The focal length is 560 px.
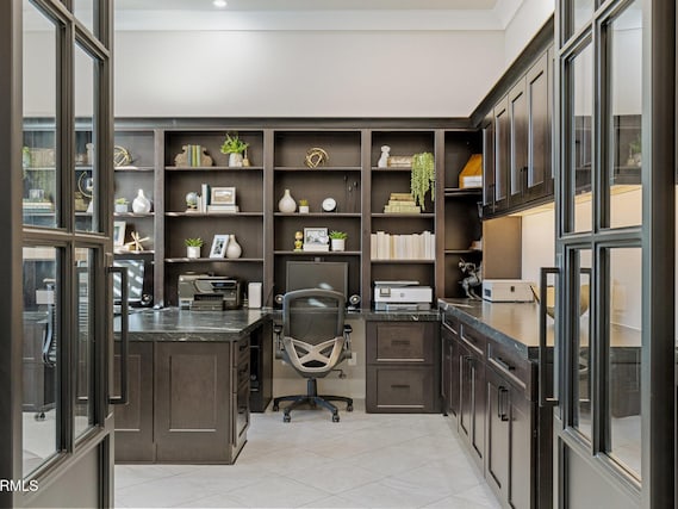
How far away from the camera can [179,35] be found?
207 inches

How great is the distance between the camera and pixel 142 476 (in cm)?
324

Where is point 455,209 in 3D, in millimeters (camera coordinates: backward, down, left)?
(-5159, -418, -1078)

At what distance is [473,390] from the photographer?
3.32m

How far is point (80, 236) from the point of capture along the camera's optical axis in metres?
1.41

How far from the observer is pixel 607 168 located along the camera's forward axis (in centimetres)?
139

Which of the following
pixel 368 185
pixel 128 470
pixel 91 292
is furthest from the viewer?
pixel 368 185

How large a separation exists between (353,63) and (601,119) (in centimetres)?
411

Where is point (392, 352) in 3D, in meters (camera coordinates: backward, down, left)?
(-4.56, 0.80, -0.44)

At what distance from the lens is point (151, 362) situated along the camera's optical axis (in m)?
3.36

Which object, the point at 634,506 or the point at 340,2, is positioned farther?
the point at 340,2

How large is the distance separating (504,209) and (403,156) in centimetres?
142

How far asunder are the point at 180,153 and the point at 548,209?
3.28 meters

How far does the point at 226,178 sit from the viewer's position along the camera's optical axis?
523 cm

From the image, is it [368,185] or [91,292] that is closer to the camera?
[91,292]

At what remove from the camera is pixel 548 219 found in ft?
13.3

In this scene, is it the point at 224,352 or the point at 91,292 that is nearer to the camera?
the point at 91,292

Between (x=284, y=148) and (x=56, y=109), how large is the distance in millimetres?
3988

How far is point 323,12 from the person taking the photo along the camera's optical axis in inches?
202

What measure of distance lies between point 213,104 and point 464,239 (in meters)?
2.67

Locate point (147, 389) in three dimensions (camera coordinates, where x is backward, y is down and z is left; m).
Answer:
(-3.36, 0.81, 1.16)

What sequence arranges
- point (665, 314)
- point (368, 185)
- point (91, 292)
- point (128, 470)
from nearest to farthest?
point (665, 314), point (91, 292), point (128, 470), point (368, 185)

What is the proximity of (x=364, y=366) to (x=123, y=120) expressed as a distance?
311cm
